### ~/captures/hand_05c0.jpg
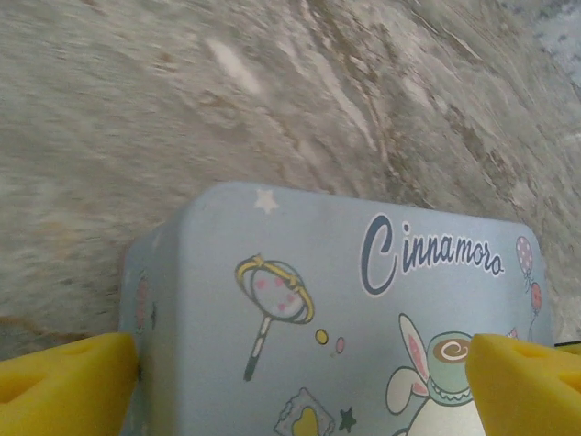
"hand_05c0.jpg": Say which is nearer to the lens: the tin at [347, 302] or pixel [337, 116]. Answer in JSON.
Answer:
{"result": "tin at [347, 302]"}
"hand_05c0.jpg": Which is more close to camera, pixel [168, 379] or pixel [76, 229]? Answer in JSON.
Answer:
{"result": "pixel [168, 379]"}
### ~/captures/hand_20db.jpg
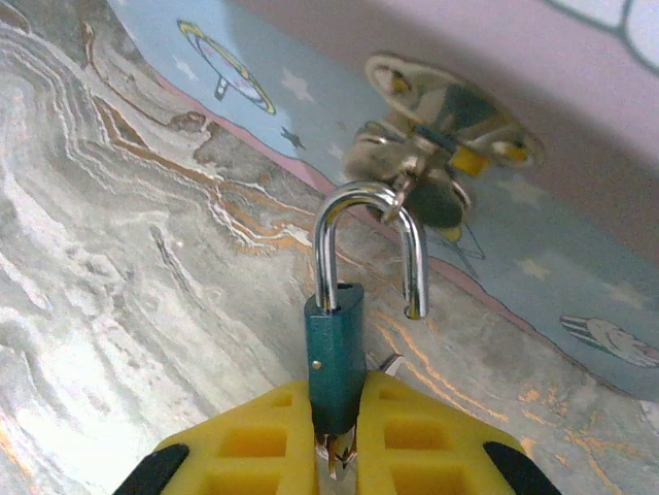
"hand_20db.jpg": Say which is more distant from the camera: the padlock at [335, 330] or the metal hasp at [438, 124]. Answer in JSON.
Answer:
{"result": "padlock"}
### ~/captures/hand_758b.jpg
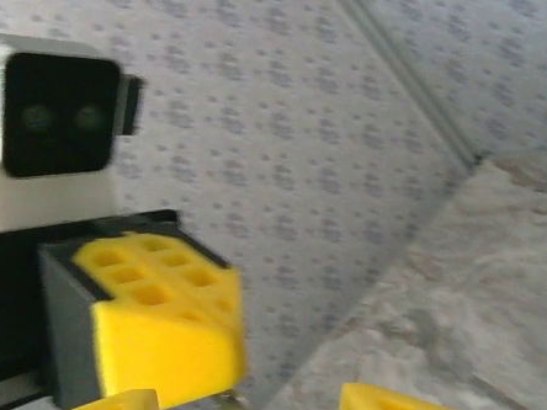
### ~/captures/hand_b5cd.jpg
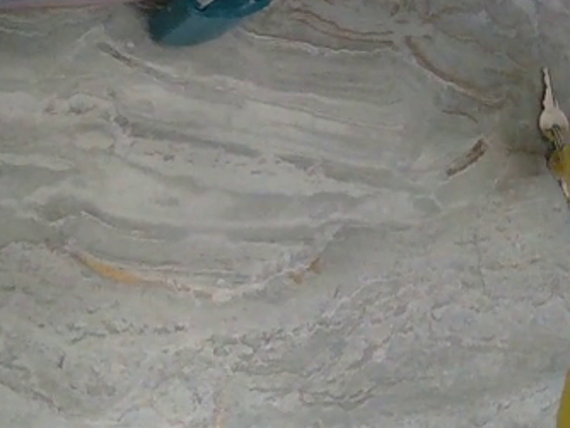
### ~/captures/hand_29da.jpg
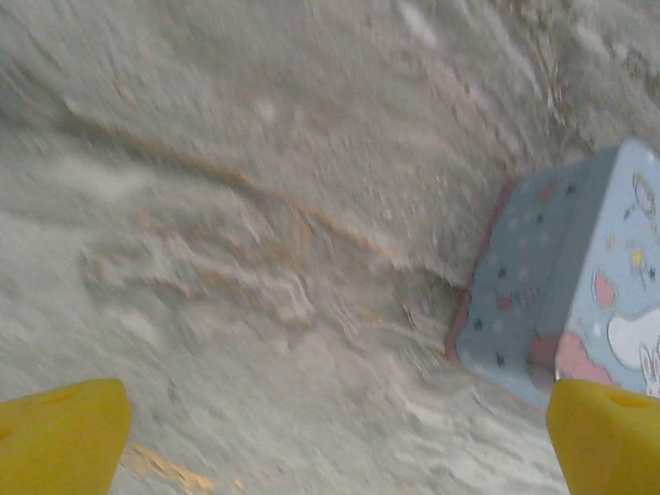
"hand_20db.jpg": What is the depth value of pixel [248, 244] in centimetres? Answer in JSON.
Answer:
{"result_cm": 10.7}
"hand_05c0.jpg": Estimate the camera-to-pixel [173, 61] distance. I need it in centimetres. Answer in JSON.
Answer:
{"result_cm": 15.7}
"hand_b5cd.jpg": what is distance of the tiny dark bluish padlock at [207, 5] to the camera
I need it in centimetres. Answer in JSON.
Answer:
{"result_cm": 15.7}
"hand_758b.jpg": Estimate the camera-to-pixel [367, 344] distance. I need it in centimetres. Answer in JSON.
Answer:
{"result_cm": 70.2}
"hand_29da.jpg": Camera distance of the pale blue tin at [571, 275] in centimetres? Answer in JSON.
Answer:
{"result_cm": 18.4}
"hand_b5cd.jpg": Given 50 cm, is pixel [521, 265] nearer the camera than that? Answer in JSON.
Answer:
{"result": true}
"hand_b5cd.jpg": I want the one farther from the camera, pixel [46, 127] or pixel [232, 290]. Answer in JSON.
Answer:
{"result": "pixel [232, 290]"}
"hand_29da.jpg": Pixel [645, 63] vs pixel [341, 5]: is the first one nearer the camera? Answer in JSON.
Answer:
{"result": false}
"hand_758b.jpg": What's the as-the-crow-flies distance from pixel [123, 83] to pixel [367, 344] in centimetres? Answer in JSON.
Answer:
{"result_cm": 62.4}
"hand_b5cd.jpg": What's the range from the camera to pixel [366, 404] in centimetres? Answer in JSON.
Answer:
{"result_cm": 22.0}
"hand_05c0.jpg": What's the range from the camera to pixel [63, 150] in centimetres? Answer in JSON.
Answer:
{"result_cm": 12.5}
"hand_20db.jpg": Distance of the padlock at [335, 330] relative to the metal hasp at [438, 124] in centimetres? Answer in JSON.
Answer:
{"result_cm": 4.2}
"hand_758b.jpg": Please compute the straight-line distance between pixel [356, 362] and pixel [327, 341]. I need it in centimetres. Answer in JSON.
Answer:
{"result_cm": 9.4}
